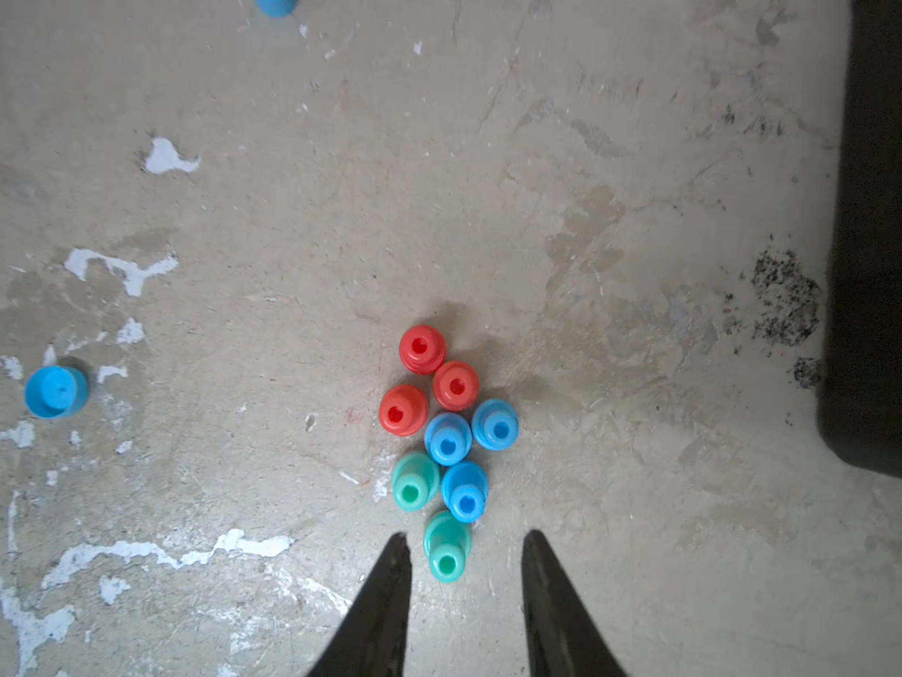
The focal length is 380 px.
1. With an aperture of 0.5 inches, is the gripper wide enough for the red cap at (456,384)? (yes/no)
no
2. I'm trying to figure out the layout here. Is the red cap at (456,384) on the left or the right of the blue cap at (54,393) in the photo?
right
